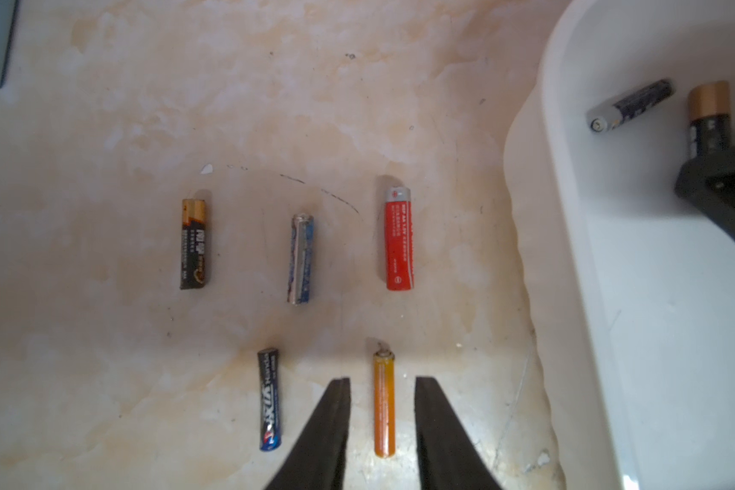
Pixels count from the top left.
Q: in the tool frame, how should the end effector translate to align with the red battery seen at (397, 206)? In centimeters, please.

The offset is 0.9 cm right and 3.4 cm up.

what sideways move puts the gripper in line with the orange battery seen at (383, 357)? In centimeters, please.

Close to 0.2 cm right.

would 2 cm of forward travel leave the gripper short of the orange battery seen at (383, 357)
Reply YES or NO.

YES

Measured only along the gripper's pointing direction, how far away from the fingertips is the red battery seen at (397, 206)? In centimeters, please.

I'd say 6.9 cm.

